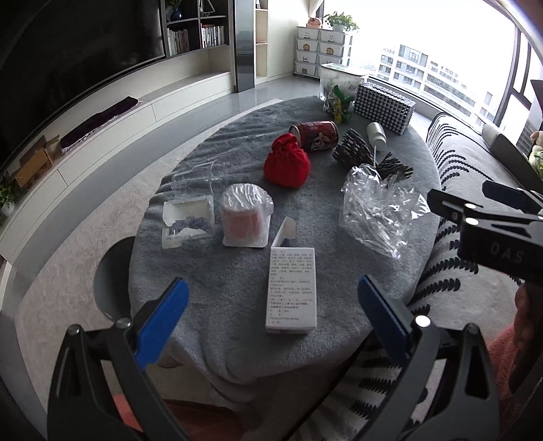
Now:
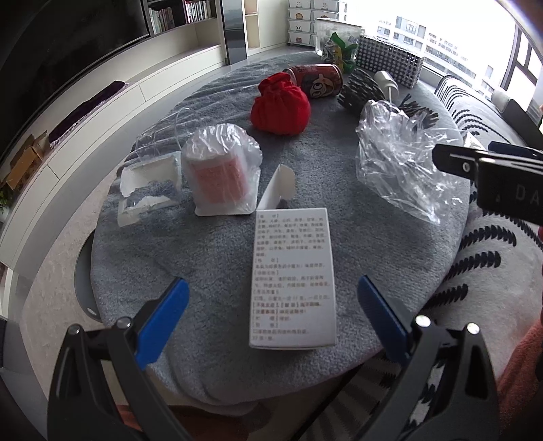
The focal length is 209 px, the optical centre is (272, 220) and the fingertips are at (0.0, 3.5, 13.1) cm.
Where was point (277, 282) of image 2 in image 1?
[283, 290]
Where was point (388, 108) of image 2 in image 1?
[367, 171]
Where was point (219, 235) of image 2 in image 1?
[241, 260]
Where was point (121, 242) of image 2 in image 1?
[161, 260]
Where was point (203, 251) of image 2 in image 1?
[231, 271]
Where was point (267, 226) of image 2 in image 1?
[277, 257]
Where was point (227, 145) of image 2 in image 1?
[253, 203]
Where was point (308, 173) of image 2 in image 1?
[304, 219]
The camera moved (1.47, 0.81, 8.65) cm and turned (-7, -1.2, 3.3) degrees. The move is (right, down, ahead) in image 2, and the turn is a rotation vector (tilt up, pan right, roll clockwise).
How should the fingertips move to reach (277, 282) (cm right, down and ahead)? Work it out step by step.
In image 1: (283, 290)
Lens distortion: too large to triangulate
Estimated depth ≈ 11.2 cm
Right of the camera = (x − centre x) × depth ÷ focal length = (277 − 272) × 11.2 ÷ 209 = 0.3 cm
Down from the camera = (y − centre y) × depth ÷ focal length = (282 − 220) × 11.2 ÷ 209 = 3.3 cm
From the fingertips = (right, down, depth) − fingertips = (0.3, 3.3, 11.2) − (0.0, 3.5, 13.1) = (0.3, -0.2, -1.9) cm
Between the fingers? yes
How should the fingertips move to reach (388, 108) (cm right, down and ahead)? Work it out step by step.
In image 1: (367, 171)
Lens distortion: too large to triangulate
Estimated depth ≈ 16.9 cm
Right of the camera ≈ 12.0 cm
Down from the camera ≈ -11.7 cm
From the fingertips = (right, down, depth) − fingertips = (12.0, -11.7, 16.9) − (0.0, 3.5, 13.1) = (12.0, -15.2, 3.8) cm
Between the fingers? no
